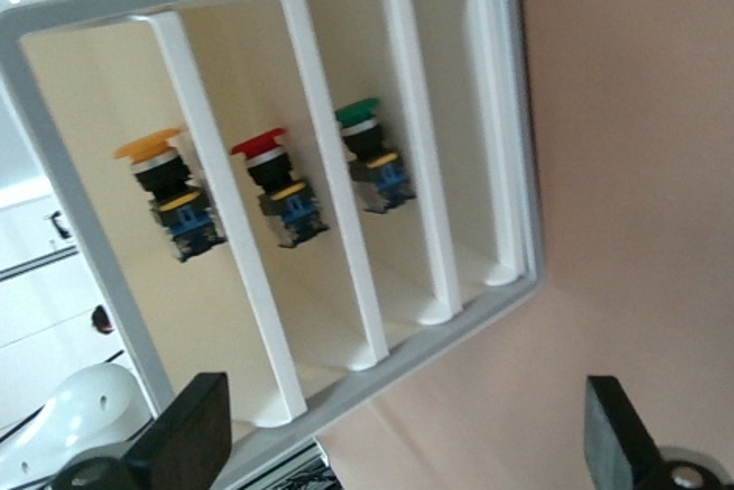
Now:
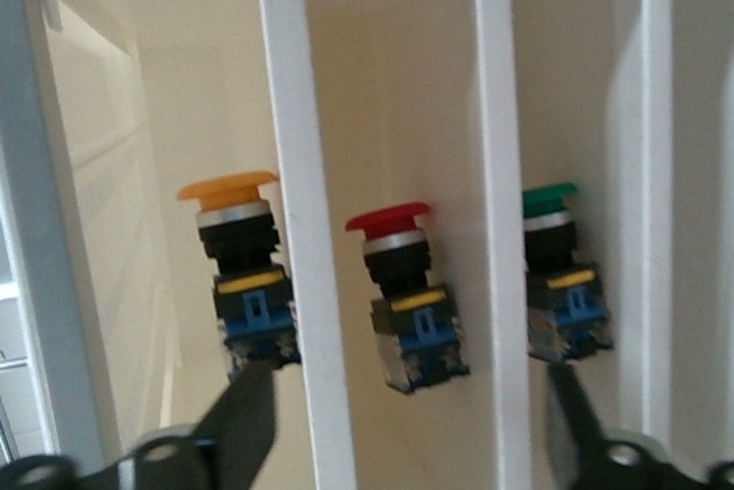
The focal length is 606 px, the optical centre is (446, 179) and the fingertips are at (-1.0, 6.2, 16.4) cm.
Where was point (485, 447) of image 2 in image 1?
[344, 268]
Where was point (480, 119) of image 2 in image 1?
[303, 82]
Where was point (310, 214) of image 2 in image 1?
[215, 158]
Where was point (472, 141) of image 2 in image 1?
[302, 93]
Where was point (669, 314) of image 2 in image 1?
[439, 173]
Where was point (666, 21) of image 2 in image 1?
[408, 2]
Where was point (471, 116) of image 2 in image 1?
[298, 78]
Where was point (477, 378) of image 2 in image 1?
[333, 230]
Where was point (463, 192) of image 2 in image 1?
[302, 118]
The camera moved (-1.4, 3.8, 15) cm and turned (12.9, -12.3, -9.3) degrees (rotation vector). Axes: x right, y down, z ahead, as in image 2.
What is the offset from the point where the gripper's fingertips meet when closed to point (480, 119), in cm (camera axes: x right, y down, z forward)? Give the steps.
Same point in image 1: (303, 82)
Lens distortion: small
Without the rotation = (303, 82) rotated by (-12.9, 12.3, 9.3) degrees = (442, 209)
Parallax in y = 209 - 119 = 90 px
Pixels from centre = 209 - 179 = 30 px
Depth = (focal length · move down - pixels from centre · move ahead) / parallax = (606 · 3.8 - 30 · 15) / 90 = (2302.8 - 450) / 90 = 1852.8 / 90 = 20.6 cm
Right of the camera = (x - centre x) · depth / focal length = (480 - 446) · 20.6 / 606 = 1.2 cm
Down from the camera = (y - centre y) · depth / focal length = (119 - 179) · 20.6 / 606 = -2.0 cm
From the fingertips = (right, down, depth) - fingertips = (1.2, -2.0, 20.6) - (-1.0, 6.2, 16.4) = (2.2, -8.2, 4.2) cm
Between the fingers? no
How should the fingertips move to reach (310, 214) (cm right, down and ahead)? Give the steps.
Same point in image 1: (215, 158)
Lens distortion: small
Without the rotation = (215, 158) rotated by (-12.9, 12.3, 9.3) degrees = (348, 268)
Parallax in y = 268 - 214 = 54 px
Pixels from centre = 268 - 179 = 89 px
Depth = (focal length · move down - pixels from centre · move ahead) / parallax = (606 · 3.8 - 89 · 15) / 54 = (2302.8 - 1335) / 54 = 967.8 / 54 = 17.9 cm
Right of the camera = (x - centre x) · depth / focal length = (310 - 446) · 17.9 / 606 = -4.0 cm
Down from the camera = (y - centre y) · depth / focal length = (214 - 179) · 17.9 / 606 = 1.0 cm
From the fingertips = (right, down, depth) - fingertips = (-4.0, 1.0, 17.9) - (-1.0, 6.2, 16.4) = (-3.0, -5.2, 1.5) cm
Between the fingers? no
